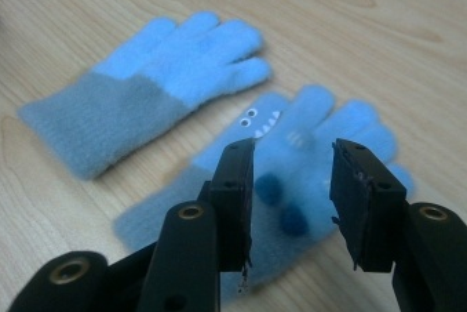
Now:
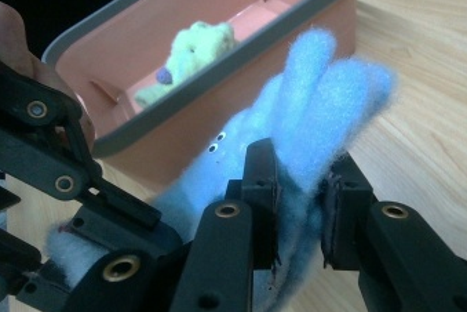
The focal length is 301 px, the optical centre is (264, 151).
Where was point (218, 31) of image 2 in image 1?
out of view
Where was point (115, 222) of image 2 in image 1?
moved
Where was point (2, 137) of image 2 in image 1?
moved
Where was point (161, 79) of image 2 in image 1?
out of view
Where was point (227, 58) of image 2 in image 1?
out of view
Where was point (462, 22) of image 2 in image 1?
out of view
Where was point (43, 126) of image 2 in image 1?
out of view
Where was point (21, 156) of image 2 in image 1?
moved
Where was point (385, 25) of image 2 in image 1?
out of view
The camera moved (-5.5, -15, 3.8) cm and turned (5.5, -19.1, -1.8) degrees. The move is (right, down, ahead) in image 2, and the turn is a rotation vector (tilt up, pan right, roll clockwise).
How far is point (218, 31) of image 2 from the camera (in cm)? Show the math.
Same point in image 1: out of view, so can't triangulate
Depth ≈ 28.0 cm
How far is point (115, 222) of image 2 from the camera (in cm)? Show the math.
Same point in image 1: it moved, so can't triangulate
Depth ≈ 7.8 cm
